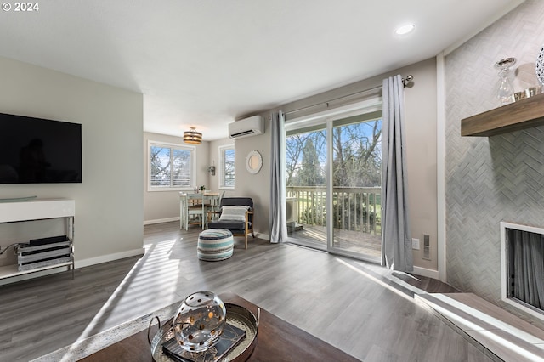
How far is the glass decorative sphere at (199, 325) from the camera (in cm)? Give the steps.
Edge pixels: (200, 291), (200, 352)
Physical size: about 25.5 cm
Size in pixels = 352 - 291 = 61 px
Focal length: about 220 px
Depth = focal length * physical size / size in pixels = 220 * 25.5 / 61 = 92.0 cm
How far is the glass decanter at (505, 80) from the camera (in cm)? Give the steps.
Edge pixels: (505, 58), (505, 104)
Physical size: about 36.8 cm
Size in pixels = 104 - 58 = 46 px
Depth = focal length * physical size / size in pixels = 220 * 36.8 / 46 = 176.0 cm
